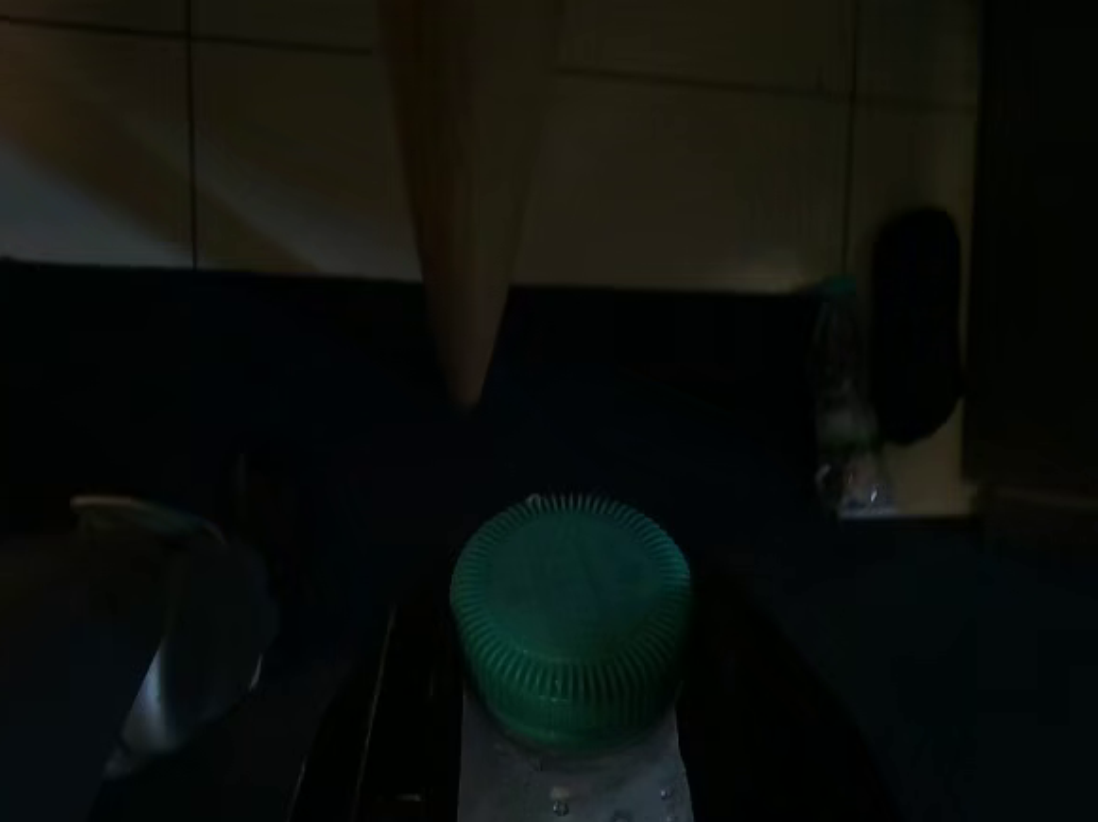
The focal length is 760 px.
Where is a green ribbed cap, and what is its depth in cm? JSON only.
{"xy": [571, 586], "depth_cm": 8.4}
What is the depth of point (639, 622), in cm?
8.2
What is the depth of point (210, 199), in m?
0.579
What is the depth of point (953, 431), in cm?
64.5
